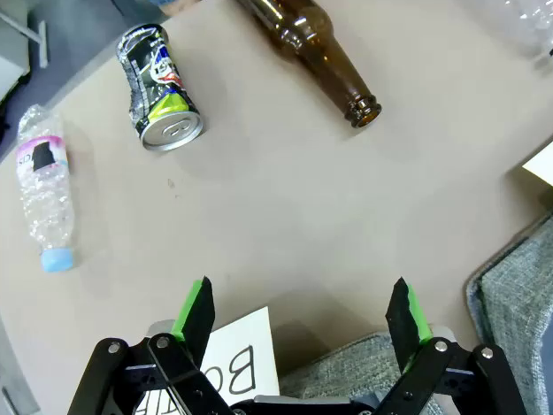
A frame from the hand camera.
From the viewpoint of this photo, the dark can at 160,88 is 8.9 inches away.
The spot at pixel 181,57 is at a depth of 11.0 inches.
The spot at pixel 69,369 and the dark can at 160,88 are 12.0 inches apart.
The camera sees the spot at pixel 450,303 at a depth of 8.6 inches.
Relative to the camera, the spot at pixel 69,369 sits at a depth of 10.5 inches.
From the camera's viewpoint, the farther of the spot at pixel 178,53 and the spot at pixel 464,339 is the spot at pixel 178,53.
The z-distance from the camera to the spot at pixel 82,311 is 10.6 inches.
